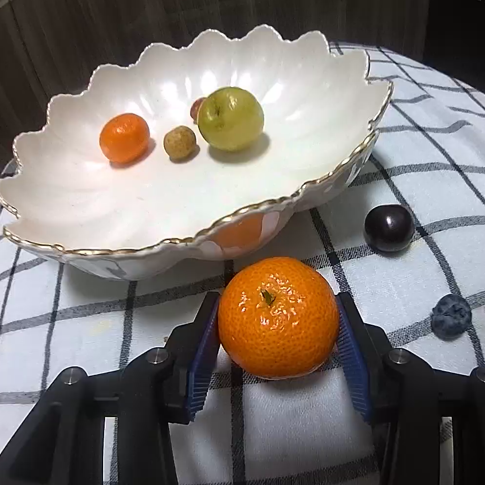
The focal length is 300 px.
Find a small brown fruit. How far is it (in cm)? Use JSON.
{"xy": [179, 141], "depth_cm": 21.2}
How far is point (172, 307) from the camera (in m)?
0.153
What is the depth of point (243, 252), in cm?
13.0
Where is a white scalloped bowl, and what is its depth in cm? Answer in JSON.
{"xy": [320, 194], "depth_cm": 13.1}
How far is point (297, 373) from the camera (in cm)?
9.6
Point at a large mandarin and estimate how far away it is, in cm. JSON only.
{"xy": [278, 324], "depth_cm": 9.4}
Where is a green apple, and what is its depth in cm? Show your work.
Position in the image: (231, 118)
Edges: (202, 136), (259, 103)
Span in the image = sqrt((259 - 202)^2 + (136 - 103)^2) = 66 px
True span ≈ 4.6 cm
Distance = focal length * true span / span in the image = 300 * 4.6 / 66 = 20.9 cm
